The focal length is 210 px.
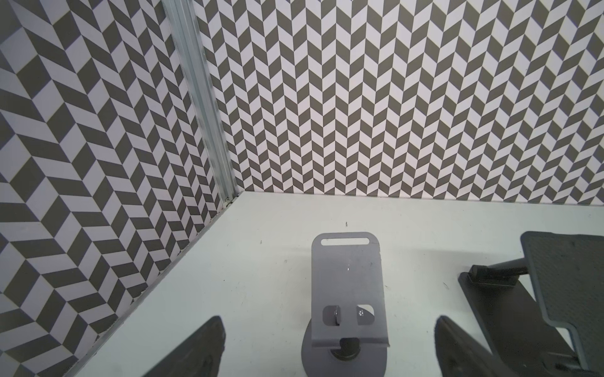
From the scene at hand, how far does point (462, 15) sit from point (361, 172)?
288 millimetres

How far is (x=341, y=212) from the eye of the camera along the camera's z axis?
416mm

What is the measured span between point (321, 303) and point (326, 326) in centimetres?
1.6

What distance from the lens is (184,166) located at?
1.288ft

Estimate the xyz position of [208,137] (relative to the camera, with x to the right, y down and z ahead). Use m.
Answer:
(-0.244, -0.134, 0.442)

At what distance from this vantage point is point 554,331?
214 millimetres

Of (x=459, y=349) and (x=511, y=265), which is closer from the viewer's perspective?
(x=459, y=349)

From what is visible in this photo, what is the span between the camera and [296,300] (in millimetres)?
256

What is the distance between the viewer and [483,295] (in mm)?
253

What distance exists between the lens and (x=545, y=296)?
0.536ft

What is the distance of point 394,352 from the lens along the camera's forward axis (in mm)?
208

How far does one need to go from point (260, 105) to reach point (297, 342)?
40.4cm

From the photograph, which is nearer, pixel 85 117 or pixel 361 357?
pixel 361 357

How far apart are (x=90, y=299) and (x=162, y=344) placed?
119mm

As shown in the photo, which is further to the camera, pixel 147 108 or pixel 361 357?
pixel 147 108

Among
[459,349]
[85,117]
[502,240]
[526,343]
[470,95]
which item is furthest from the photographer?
[470,95]

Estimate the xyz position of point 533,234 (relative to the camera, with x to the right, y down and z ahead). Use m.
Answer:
(0.185, 0.023, 0.188)

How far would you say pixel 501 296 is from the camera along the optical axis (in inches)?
9.86

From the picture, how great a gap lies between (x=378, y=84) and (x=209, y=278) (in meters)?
0.412

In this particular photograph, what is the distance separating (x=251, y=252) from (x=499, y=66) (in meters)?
0.500

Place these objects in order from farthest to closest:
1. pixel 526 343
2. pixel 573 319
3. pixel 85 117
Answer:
pixel 85 117 > pixel 526 343 > pixel 573 319

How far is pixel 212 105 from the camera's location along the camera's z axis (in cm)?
42.6

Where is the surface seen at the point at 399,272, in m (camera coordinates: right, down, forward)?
(0.101, 0.085, 0.292)
